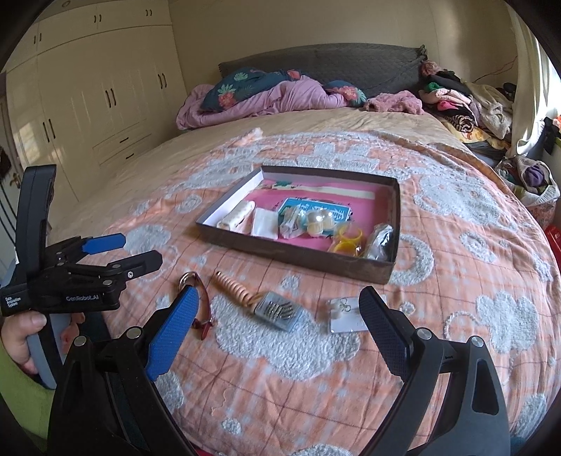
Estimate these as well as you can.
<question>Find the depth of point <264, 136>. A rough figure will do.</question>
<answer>33 in</answer>
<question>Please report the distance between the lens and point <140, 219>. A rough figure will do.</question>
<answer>18 in</answer>
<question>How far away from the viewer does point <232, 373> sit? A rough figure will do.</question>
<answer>7 in</answer>
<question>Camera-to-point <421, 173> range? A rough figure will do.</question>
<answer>17 in</answer>
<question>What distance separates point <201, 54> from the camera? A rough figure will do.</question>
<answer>76 in</answer>
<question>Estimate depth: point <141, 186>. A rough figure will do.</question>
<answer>27 in</answer>
